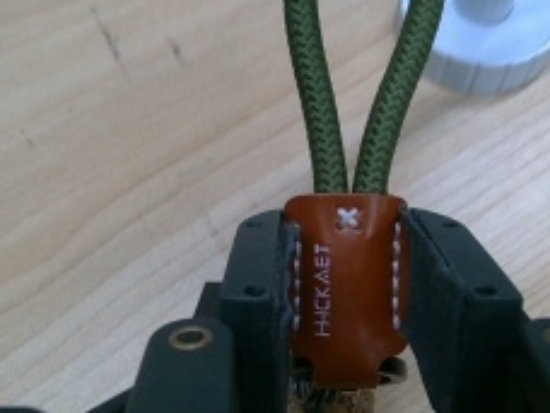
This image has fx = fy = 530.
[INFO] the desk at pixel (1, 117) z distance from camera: 196 millimetres
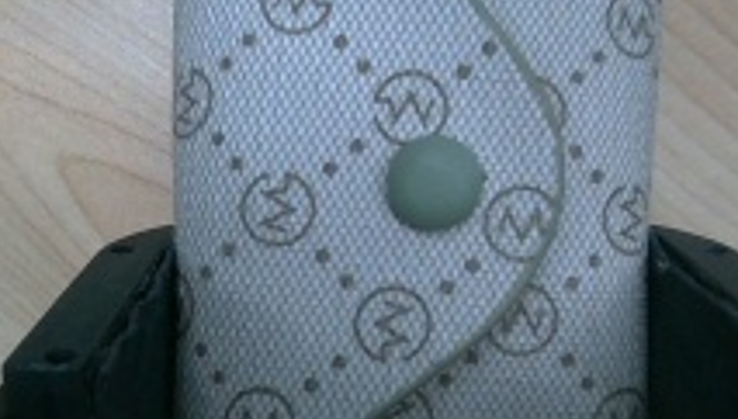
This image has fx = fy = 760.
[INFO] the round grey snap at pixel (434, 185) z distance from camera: 83 millimetres
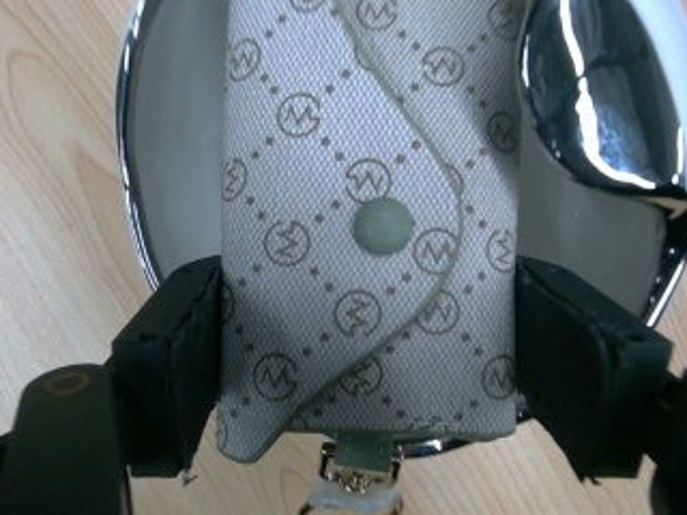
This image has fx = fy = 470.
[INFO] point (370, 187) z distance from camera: 83 millimetres
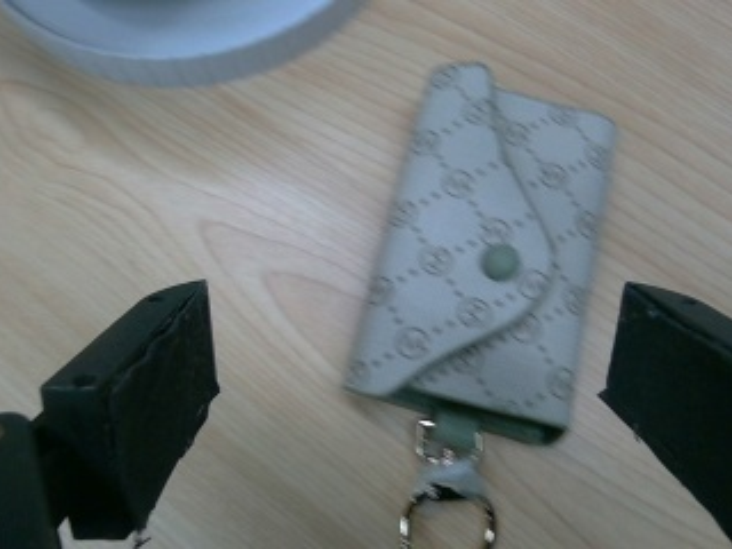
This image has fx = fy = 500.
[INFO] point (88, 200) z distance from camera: 170 millimetres
